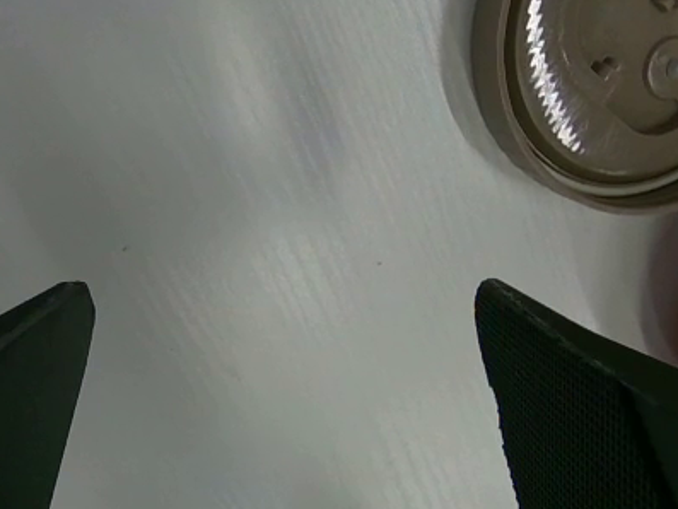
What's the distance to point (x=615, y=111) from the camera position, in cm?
Looks like 22.8 cm.

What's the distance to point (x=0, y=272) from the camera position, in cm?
Looks like 19.7 cm.

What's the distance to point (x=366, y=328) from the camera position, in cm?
Looks like 23.7 cm.

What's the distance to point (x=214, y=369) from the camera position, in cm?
Looks like 22.7 cm.

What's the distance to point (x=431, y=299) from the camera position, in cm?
Looks like 24.0 cm.

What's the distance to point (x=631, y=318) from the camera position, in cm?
Looks like 26.6 cm.

